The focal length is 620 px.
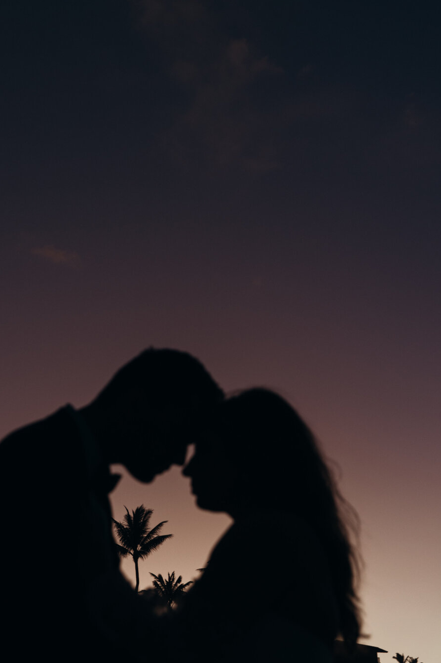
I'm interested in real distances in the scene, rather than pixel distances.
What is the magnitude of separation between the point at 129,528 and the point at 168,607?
1903 inches

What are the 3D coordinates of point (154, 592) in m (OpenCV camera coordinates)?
(-0.31, 1.24, 2.88)

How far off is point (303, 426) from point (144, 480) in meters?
0.80

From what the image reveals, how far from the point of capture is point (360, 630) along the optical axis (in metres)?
2.76

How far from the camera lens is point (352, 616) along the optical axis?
2731 mm

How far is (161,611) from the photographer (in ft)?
8.41

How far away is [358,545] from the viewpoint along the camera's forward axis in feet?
9.33

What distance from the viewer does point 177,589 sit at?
178ft

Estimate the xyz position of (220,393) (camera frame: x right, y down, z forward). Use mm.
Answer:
(-1, 321, 3121)

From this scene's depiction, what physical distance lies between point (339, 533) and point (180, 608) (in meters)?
0.79

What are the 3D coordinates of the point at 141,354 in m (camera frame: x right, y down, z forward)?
(-0.39, 0.12, 3.05)

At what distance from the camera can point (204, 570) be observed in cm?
238

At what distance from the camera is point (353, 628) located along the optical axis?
2731mm

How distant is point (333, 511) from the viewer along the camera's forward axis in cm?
277

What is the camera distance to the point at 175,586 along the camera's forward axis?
177 feet
